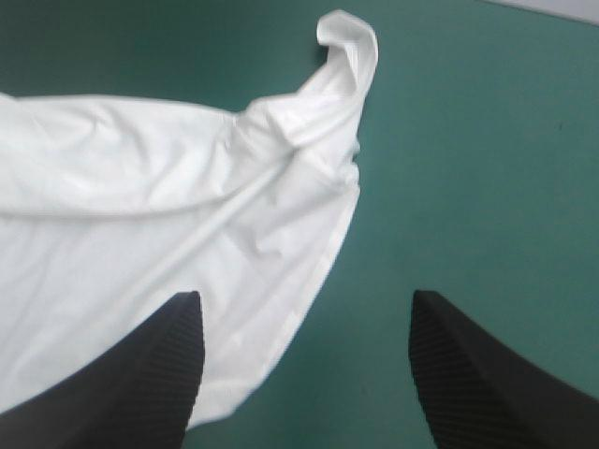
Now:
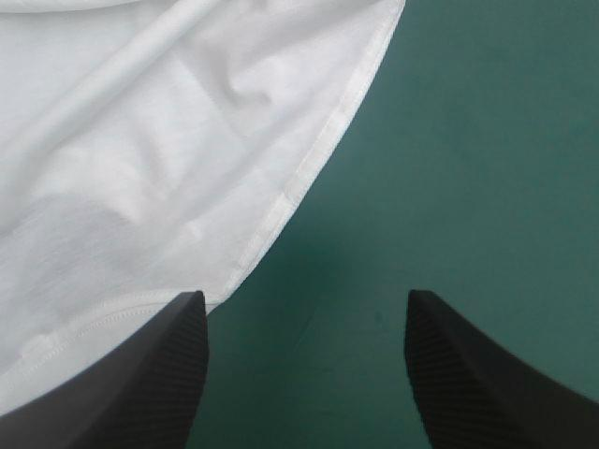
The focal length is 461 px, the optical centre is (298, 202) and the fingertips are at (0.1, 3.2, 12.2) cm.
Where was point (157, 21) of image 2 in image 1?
[211, 215]
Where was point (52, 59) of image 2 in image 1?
[147, 241]
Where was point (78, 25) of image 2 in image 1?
[162, 220]
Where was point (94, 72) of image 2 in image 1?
[175, 248]
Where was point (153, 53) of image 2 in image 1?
[209, 234]
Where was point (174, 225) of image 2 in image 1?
[223, 337]
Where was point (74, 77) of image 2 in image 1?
[160, 250]
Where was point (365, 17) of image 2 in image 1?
[336, 201]
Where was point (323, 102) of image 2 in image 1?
[314, 252]
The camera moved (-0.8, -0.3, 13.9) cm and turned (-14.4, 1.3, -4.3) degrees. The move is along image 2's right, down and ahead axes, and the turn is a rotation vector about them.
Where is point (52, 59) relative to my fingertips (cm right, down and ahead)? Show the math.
Same point in image 1: (147, 241)
Lens distortion: small
With the camera's turn undone = (147, 241) rotated by (14.4, -1.3, 4.3) degrees = (135, 112)
Parallax in x = 135 − 52 = 83 px
Pixels from centre = 135 − 298 = -163 px
Depth = (focal length × move right − pixels from centre × move ahead) / parallax = (461 × (-0.8) − (-163) × 13.9) / 83 = (-368.8 − (-2265.7)) / 83 = 1896.9 / 83 = 22.9 cm
Right of the camera ≈ -12.1 cm
Down from the camera ≈ -7.0 cm
From the fingertips = (right, down, depth) − fingertips = (-12.1, -7.0, 22.9) − (0.1, 3.2, 12.2) = (-12.2, -10.2, 10.7) cm
Between the fingers? no
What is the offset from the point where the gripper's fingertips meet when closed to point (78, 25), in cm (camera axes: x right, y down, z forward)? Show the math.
Same point in image 1: (162, 220)
Lens distortion: small
With the camera's turn undone = (162, 220) rotated by (14.4, -1.3, 4.3) degrees = (150, 91)
Parallax in x = 150 − 78 = 72 px
Pixels from centre = 150 − 298 = -148 px
Depth = (focal length × move right − pixels from centre × move ahead) / parallax = (461 × (-0.8) − (-148) × 13.9) / 72 = (-368.8 − (-2057.2)) / 72 = 1688.4 / 72 = 23.5 cm
Right of the camera ≈ -11.1 cm
Down from the camera ≈ -8.9 cm
From the fingertips = (right, down, depth) − fingertips = (-11.1, -8.9, 23.5) − (0.1, 3.2, 12.2) = (-11.2, -12.1, 11.3) cm
Between the fingers? no
